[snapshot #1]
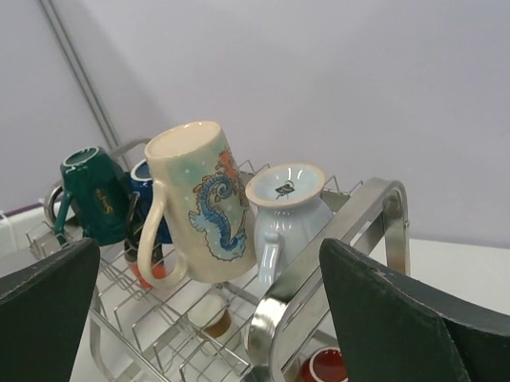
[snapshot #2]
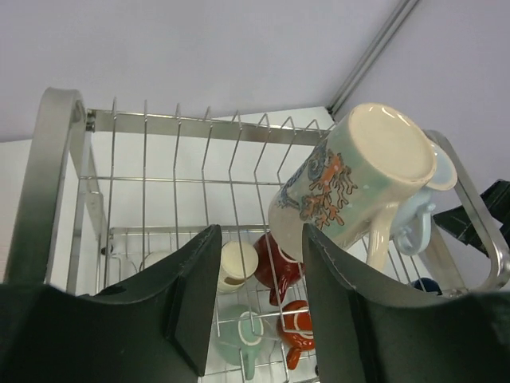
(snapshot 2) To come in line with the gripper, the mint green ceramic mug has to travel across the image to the right.
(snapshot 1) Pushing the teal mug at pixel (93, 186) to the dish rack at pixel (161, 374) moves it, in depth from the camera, closer
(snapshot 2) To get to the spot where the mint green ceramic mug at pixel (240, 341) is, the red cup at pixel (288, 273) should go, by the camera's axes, 8 cm left, 8 cm down and 7 cm back.
